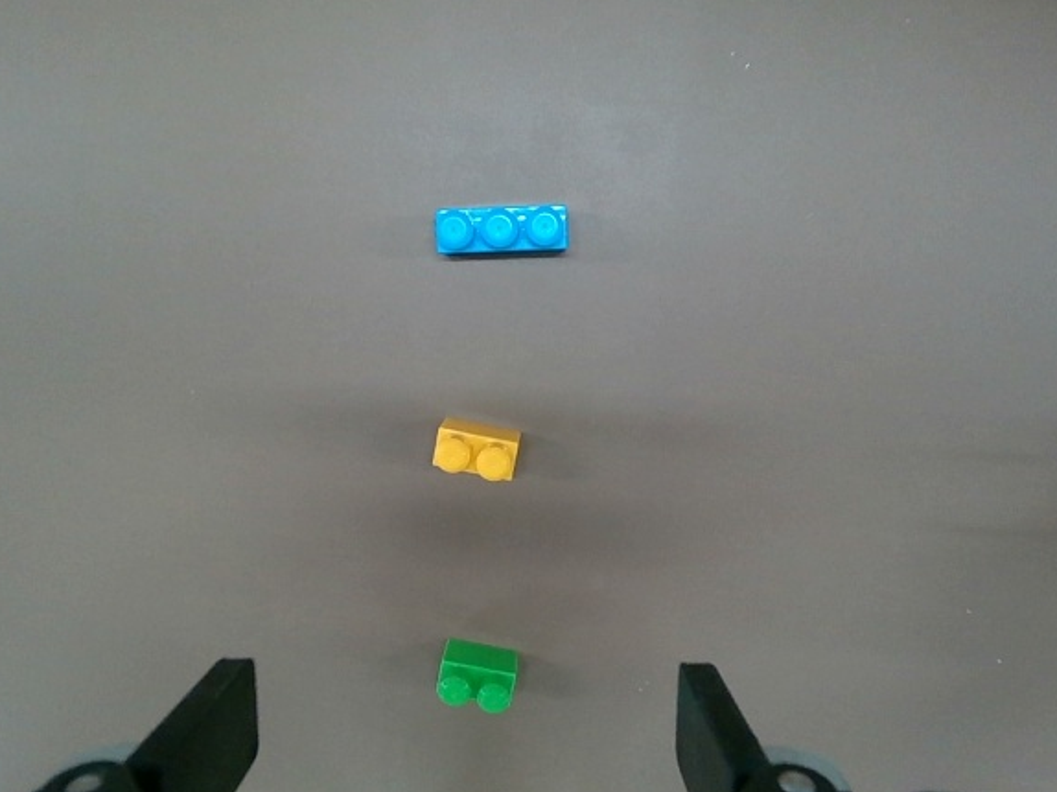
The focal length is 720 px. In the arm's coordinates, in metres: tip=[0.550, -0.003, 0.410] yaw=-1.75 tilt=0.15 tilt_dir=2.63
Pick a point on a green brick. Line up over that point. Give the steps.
Green brick: pixel (479, 675)
Going straight down, the gripper lands at: (527, 369)
Error right in the picture ≈ -0.041 m
Error up in the picture ≈ -0.244 m
Picture right, in the arm's axes = (cos(yaw), sin(yaw)) = (cos(-1.75), sin(-1.75)) = (-0.178, -0.984)
Picture up, in the arm's axes = (-sin(yaw), cos(yaw)) = (0.984, -0.178)
Move = error right × picture right + error up × picture up = -0.041 × (-0.178, -0.984) + (-0.244) × (0.984, -0.178) = (-0.233, 0.084) m
New position = tip + move = (0.550, -0.003) + (-0.233, 0.084) = (0.317, 0.081) m
Length of the move = √((-0.233)² + 0.084²) = 0.248 m
Lined up before moving (within 0.02 m)? 0.248 ≥ 0.02, so no
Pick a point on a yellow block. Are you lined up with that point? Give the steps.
Yellow block: pixel (476, 450)
Going straight down, the gripper lands at: (527, 369)
Error right in the picture ≈ -0.039 m
Error up in the picture ≈ -0.056 m
Picture right, in the arm's axes = (cos(yaw), sin(yaw)) = (cos(-1.75), sin(-1.75)) = (-0.178, -0.984)
Picture up, in the arm's axes = (-sin(yaw), cos(yaw)) = (0.984, -0.178)
Move = error right × picture right + error up × picture up = -0.039 × (-0.178, -0.984) + (-0.056) × (0.984, -0.178) = (-0.048, 0.048) m
New position = tip + move = (0.550, -0.003) + (-0.048, 0.048) = (0.502, 0.045) m
Length of the move = √((-0.048)² + 0.048²) = 0.068 m
Lined up (within 0.02 m)? 0.068 ≥ 0.02, so no
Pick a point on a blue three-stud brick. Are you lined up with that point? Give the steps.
Blue three-stud brick: pixel (501, 232)
Going straight down, the gripper lands at: (527, 369)
Error right in the picture ≈ -0.015 m
Error up in the picture ≈ 0.105 m
Picture right, in the arm's axes = (cos(yaw), sin(yaw)) = (cos(-1.75), sin(-1.75)) = (-0.178, -0.984)
Picture up, in the arm's axes = (-sin(yaw), cos(yaw)) = (0.984, -0.178)
Move = error right × picture right + error up × picture up = -0.015 × (-0.178, -0.984) + 0.105 × (0.984, -0.178) = (0.106, -0.004) m
New position = tip + move = (0.550, -0.003) + (0.106, -0.004) = (0.656, -0.007) m
Length of the move = √(0.106² + (-0.004)²) = 0.106 m
Lined up (within 0.02 m)? 0.106 ≥ 0.02, so no
